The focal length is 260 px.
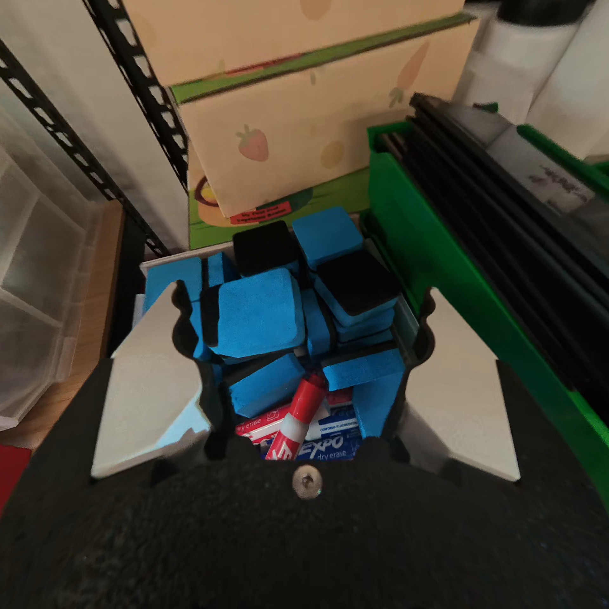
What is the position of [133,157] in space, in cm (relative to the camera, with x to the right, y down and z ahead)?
(-30.7, -26.5, 45.9)

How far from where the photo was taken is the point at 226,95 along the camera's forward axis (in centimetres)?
18.7

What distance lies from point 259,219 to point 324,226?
7.4 centimetres

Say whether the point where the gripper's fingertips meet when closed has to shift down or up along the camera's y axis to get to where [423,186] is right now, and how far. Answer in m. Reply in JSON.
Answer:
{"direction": "up", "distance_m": 0.061}

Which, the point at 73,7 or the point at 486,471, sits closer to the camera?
the point at 486,471

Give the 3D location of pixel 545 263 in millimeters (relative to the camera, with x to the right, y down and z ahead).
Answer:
(100, -17, 106)

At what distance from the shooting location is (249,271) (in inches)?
8.02

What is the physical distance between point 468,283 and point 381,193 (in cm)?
10.9

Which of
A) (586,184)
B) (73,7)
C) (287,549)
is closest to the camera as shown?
(287,549)

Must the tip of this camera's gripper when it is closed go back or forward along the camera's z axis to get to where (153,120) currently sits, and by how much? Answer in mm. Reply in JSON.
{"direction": "forward", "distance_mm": 215}

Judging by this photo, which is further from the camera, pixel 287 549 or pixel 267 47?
pixel 267 47

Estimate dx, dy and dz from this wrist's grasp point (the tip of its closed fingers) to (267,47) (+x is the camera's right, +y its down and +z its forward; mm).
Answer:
(-27, -172, 34)

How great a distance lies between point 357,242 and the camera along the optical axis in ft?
0.680

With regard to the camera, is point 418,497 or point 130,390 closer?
point 418,497

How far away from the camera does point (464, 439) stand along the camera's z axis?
0.199 feet

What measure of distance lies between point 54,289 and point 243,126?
0.315 metres

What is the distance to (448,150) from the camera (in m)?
0.152

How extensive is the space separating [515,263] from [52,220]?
0.500m

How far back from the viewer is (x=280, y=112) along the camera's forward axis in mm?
208

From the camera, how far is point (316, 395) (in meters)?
0.158

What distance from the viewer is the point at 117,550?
0.041m

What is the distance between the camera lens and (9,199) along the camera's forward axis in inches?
11.47

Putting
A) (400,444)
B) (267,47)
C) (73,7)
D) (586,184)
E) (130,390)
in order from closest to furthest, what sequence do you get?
(130,390), (400,444), (586,184), (267,47), (73,7)

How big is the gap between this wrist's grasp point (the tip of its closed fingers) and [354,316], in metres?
0.049

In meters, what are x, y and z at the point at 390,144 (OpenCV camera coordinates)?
(0.061, -0.113, 0.181)

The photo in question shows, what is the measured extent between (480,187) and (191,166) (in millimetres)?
313

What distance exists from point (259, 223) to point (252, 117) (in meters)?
0.085
